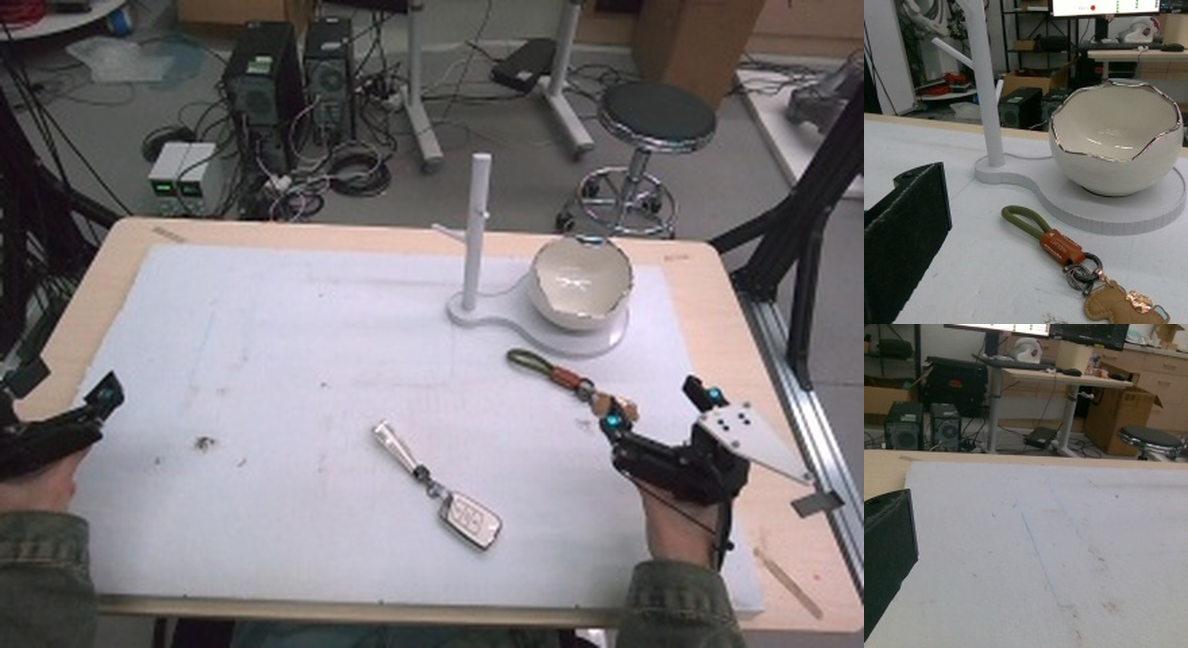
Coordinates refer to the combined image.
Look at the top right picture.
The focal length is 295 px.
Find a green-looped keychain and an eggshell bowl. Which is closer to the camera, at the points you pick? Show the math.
Green-looped keychain: at (1076, 259), depth ~ 23.8 cm
Eggshell bowl: at (1117, 138), depth ~ 35.3 cm
Depths: 23.8 < 35.3
Answer: green-looped keychain
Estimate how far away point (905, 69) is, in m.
2.547
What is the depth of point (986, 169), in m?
0.366
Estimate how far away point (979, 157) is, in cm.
42.7
